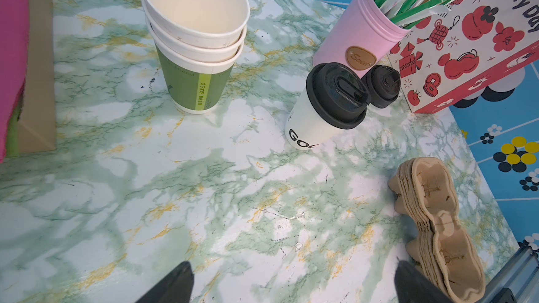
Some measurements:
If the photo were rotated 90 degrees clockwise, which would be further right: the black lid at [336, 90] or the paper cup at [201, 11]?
the paper cup
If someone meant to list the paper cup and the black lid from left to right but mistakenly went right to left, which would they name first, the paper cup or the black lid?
the black lid
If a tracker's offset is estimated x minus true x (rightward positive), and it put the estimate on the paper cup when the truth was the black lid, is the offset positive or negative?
negative
